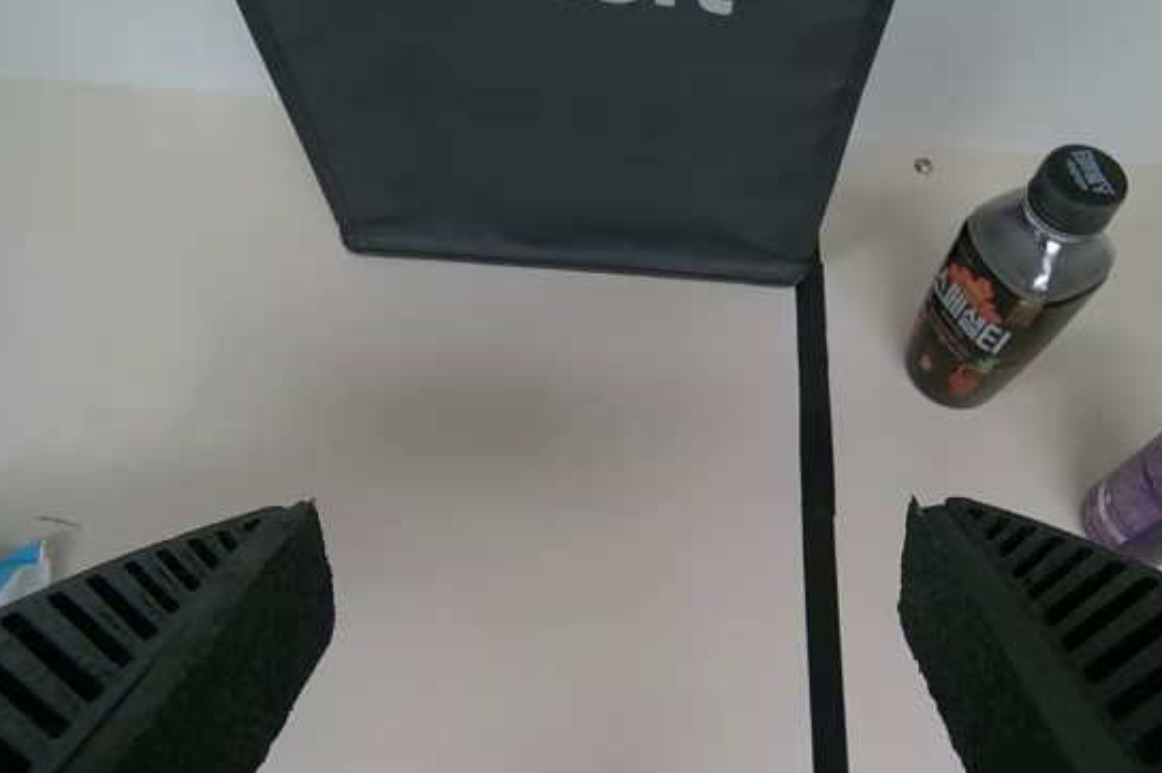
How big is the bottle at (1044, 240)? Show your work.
Physical size ≈ 16.3 cm
Edge pixels: (917, 383), (1114, 162)
Size in pixels = √((1114 - 917)² + (383 - 162)²) = 296 px
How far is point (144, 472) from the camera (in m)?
0.456
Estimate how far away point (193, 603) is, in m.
0.087
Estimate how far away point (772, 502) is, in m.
0.477
